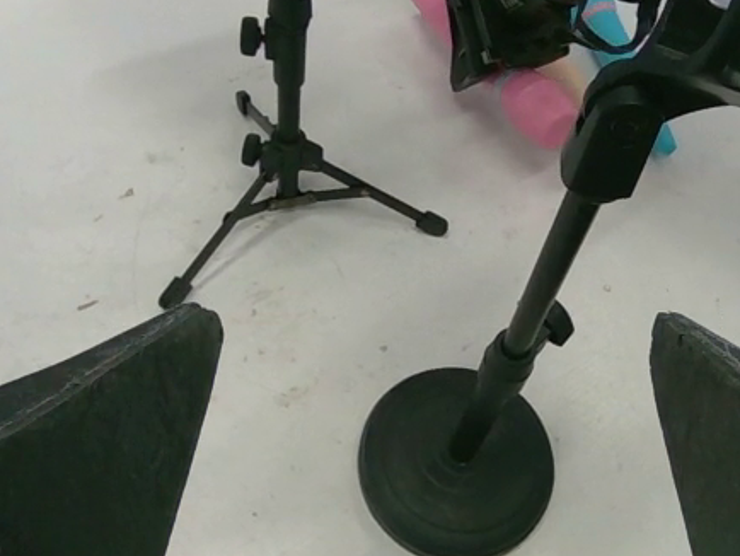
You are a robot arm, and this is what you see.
Which direction, left or right, in the image should the tripod seen at <282, 152> be carried to place it onto the pink plastic toy microphone seen at <537, 106>?
Answer: Right
From the camera's view, which side of the tripod seen at <282, 152> should I push, right or left, to slide it toward the pink plastic toy microphone seen at <537, 106>?
Answer: Left
